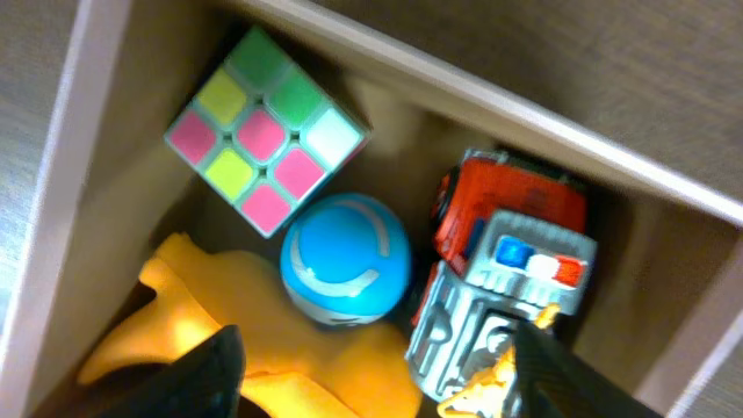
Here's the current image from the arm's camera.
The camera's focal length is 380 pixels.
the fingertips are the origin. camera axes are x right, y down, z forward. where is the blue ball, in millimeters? (-8, -19, 55)
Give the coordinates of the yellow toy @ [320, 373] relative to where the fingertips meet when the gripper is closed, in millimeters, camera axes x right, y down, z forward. (-19, 34, 62)
